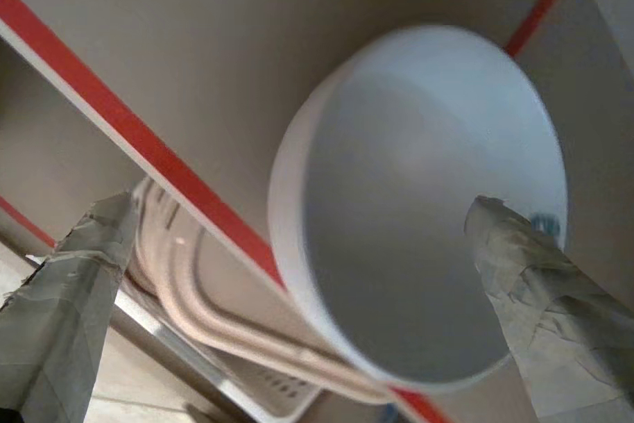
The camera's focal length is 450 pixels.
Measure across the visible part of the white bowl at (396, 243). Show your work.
Actual size ≈ 11.5 cm
Edges: (343, 355), (493, 44)
Apparent size = √((493 - 343)² + (355 - 44)²) = 345 px
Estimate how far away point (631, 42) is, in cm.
28.1
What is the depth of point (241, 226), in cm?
18.2
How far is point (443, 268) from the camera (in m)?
0.18
